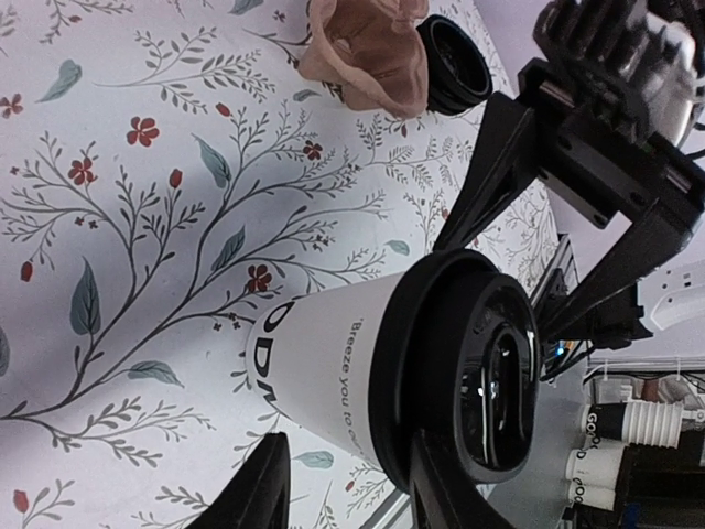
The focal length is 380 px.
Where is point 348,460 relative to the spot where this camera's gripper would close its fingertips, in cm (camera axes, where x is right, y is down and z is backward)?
(-0.1, 7.6, -12.2)

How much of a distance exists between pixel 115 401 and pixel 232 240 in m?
0.097

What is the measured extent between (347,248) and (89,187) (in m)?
0.153

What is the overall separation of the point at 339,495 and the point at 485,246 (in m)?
0.267

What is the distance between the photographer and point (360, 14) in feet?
0.761

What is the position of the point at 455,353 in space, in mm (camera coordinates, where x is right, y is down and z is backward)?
(28, 24, -93)

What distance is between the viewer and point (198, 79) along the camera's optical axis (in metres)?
0.176

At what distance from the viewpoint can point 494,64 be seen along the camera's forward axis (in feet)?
1.557

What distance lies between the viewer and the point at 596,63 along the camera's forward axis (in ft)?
0.237

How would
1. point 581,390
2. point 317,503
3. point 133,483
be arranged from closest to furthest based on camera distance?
point 133,483
point 317,503
point 581,390

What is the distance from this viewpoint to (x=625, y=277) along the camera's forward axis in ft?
0.381

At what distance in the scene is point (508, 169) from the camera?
154 millimetres

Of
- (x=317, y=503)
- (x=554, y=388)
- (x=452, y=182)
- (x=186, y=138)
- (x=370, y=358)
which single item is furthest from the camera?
(x=554, y=388)

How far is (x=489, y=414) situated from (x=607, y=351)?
717 millimetres

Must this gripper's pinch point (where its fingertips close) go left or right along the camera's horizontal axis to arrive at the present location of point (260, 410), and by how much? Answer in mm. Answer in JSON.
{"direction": "left", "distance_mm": 47}

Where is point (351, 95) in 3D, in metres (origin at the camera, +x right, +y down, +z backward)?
(0.002, -0.111, -0.239)

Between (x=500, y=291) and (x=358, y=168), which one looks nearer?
(x=500, y=291)

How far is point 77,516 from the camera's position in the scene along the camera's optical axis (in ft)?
0.357

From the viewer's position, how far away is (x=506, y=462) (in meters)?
0.104

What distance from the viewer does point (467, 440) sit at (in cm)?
9.2

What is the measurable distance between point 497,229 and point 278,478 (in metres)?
0.366

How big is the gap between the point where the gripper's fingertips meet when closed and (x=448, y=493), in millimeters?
37

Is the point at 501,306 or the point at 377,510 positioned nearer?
the point at 501,306

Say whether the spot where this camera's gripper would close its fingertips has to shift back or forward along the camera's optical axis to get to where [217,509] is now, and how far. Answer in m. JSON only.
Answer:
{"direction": "back", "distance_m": 0.037}

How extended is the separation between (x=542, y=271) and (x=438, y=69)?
339 mm

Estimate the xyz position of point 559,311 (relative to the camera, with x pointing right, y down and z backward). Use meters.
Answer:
(0.085, 0.021, -0.135)

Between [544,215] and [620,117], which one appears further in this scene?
[544,215]
